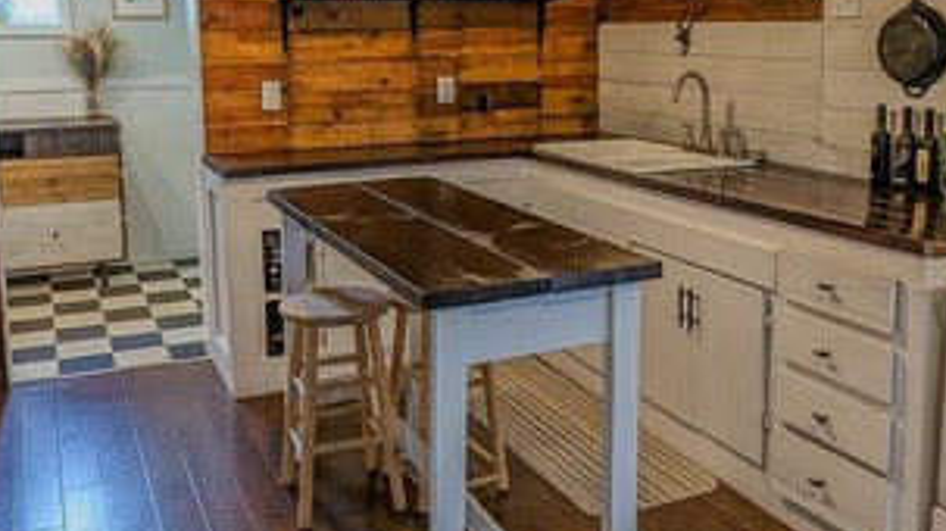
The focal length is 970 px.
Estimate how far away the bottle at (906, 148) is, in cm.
292.6
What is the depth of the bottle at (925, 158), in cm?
283.2
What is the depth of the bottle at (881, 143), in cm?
296.9
